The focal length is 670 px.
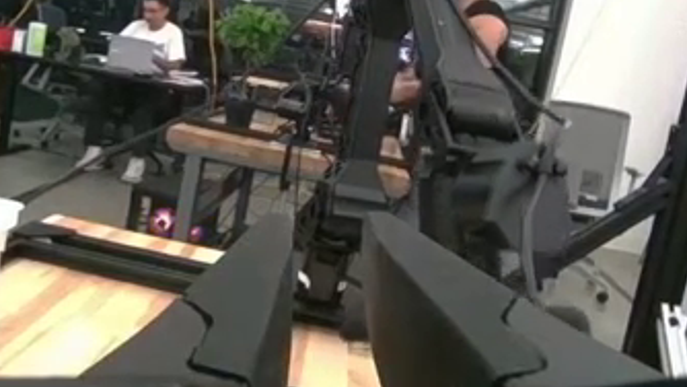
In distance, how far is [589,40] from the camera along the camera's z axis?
3965 millimetres

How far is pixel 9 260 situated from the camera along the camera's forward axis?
29.60 inches

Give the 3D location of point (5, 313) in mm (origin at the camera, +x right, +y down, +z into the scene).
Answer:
(-329, 118, 627)

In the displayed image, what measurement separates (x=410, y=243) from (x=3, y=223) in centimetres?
43.2

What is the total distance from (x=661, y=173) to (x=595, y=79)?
3424 mm

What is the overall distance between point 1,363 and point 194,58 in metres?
3.505

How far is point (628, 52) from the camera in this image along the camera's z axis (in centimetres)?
383.6

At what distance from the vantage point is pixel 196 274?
2.606 feet

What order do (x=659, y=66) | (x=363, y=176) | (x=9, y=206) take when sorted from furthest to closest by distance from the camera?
(x=659, y=66), (x=363, y=176), (x=9, y=206)

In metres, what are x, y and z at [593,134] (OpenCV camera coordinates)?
(1.278, -0.310, 3.574)

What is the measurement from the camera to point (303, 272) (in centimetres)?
79.5

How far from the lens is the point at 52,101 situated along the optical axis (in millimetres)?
4158

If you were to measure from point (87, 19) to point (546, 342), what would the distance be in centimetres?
470.3

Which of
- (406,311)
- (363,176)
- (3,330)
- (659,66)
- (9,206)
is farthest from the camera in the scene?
(659,66)

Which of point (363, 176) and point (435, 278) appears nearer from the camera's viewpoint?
point (435, 278)

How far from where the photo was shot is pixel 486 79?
0.536 m

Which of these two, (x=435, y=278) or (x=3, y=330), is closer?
(x=435, y=278)

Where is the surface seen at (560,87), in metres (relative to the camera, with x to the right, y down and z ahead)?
(1.284, -0.639, 4.092)

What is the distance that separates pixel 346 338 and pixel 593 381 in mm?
706

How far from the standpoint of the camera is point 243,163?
6.632 ft

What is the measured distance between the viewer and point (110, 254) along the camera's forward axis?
2.635 ft

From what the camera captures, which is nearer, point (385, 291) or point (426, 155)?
point (385, 291)
